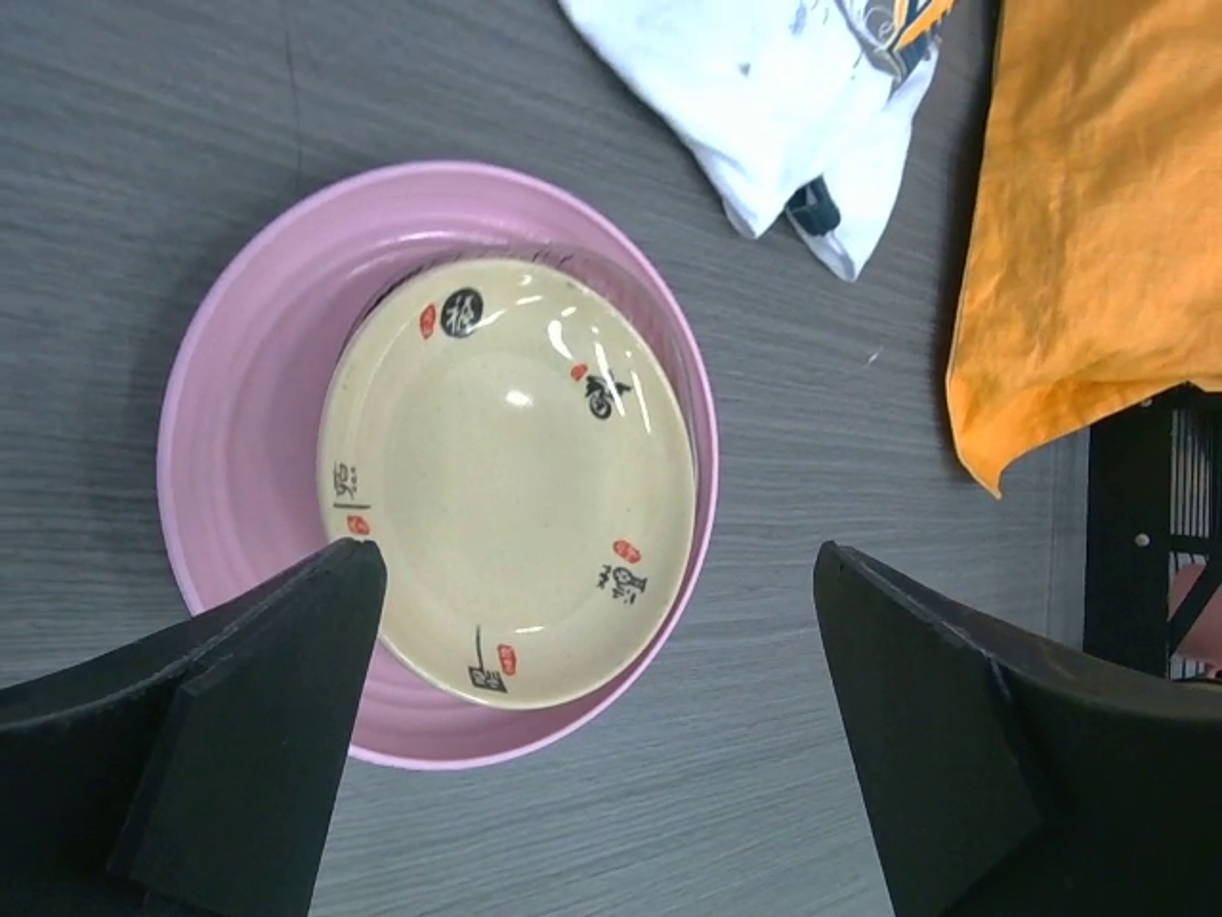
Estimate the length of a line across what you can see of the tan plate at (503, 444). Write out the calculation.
Actual size ~ 14.8 cm
Edge pixels: (407, 284), (613, 676)
Apparent size = sqrt((613 - 407)**2 + (676 - 284)**2) = 443 px
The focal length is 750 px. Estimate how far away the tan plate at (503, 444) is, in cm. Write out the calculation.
Distance = focal length * actual size / apparent size = 750 * 14.8 / 443 = 25.1 cm
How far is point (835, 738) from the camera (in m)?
0.401
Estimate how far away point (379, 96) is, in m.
0.251
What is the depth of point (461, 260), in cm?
24.5
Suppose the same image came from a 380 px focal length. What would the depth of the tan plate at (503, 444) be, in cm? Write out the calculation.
Distance = focal length * actual size / apparent size = 380 * 14.8 / 443 = 12.7 cm
